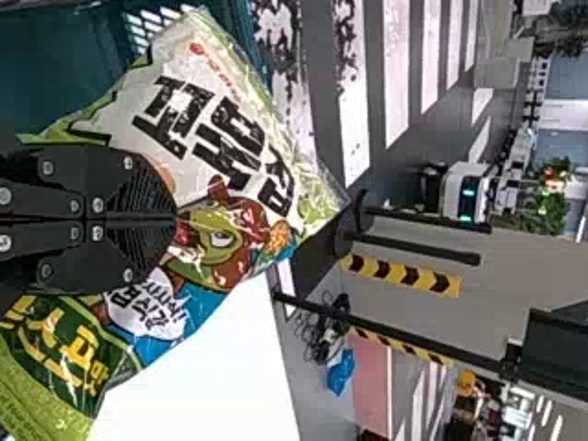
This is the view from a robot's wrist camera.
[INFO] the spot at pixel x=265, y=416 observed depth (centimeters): 76.4
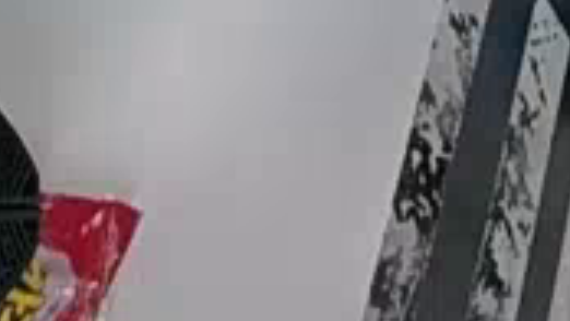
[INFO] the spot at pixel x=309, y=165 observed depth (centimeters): 48.3
